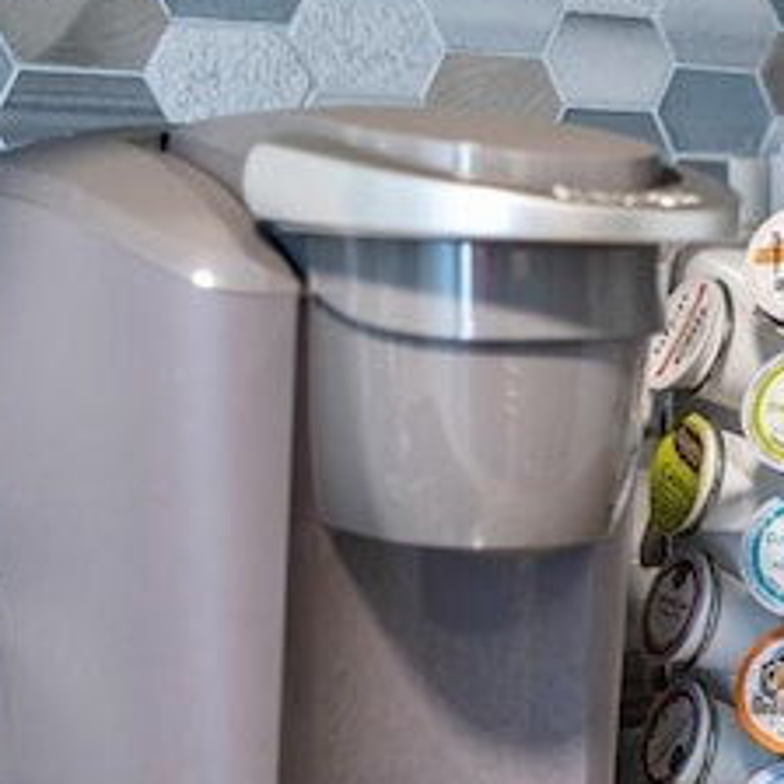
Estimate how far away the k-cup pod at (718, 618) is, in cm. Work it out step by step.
Edge pixels: (649, 583), (742, 660)
Actual size ≈ 6.0 cm
Apparent size = √((742 − 649)² + (660 − 583)²) = 121 px
Focal length ≈ 2120 px
Depth = focal length × actual size ÷ apparent size = 2120 × 6.0 ÷ 121 = 105.1 cm
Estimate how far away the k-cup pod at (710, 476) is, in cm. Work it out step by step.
Edge pixels: (695, 411), (695, 530)
Actual size ≈ 5.7 cm
Apparent size = 530 − 411 = 119 px
Depth = focal length × actual size ÷ apparent size = 2120 × 5.7 ÷ 119 = 101.5 cm
